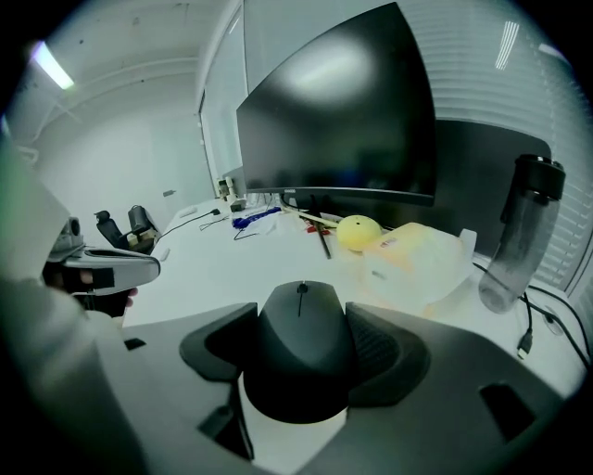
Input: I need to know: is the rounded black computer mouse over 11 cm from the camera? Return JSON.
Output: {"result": false}
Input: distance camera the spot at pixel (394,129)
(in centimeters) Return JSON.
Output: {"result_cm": 14.5}
